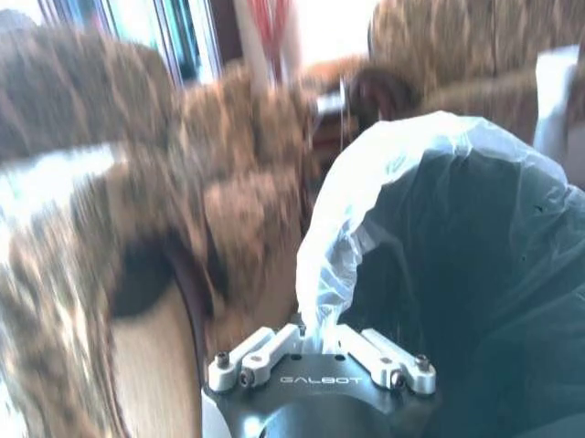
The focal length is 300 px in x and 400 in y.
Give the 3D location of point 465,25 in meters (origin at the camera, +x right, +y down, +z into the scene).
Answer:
(1.099, -0.944, 1.909)

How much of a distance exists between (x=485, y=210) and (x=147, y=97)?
5.177 feet

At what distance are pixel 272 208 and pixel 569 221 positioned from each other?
71.5 centimetres

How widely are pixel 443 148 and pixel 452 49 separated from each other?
206.9cm

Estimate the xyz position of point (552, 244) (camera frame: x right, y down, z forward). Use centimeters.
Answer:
(22.8, 1.6, 26.2)

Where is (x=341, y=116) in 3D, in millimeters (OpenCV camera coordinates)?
(277, -469, 1787)

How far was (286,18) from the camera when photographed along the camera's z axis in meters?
2.55

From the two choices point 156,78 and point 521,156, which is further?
point 156,78

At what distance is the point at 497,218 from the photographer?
0.28 metres

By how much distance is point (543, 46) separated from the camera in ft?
5.86

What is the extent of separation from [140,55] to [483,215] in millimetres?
1671

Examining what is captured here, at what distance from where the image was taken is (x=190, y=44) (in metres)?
2.44

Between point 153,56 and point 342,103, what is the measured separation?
104.2cm

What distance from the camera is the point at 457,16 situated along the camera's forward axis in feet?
6.28

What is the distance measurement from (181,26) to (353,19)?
138.9 centimetres

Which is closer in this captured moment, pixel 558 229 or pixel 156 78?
pixel 558 229

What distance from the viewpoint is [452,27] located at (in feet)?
6.34

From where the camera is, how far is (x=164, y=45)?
2409mm

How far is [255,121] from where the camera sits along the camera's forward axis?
1.08m

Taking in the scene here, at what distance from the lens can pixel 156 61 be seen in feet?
5.15
